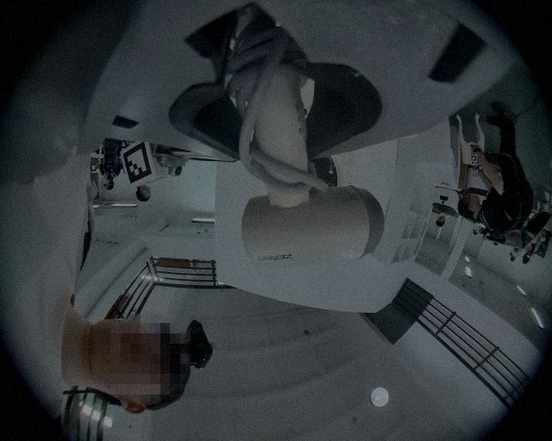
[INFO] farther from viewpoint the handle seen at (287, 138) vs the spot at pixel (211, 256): the spot at pixel (211, 256)
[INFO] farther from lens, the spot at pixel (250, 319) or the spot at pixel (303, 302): the spot at pixel (250, 319)
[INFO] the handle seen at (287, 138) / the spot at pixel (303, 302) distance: 1.59 metres
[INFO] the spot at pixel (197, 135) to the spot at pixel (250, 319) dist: 5.33 metres
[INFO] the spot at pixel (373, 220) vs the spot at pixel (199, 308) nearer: the spot at pixel (373, 220)
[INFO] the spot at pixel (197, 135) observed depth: 0.05 metres
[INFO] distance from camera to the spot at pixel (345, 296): 1.55 metres
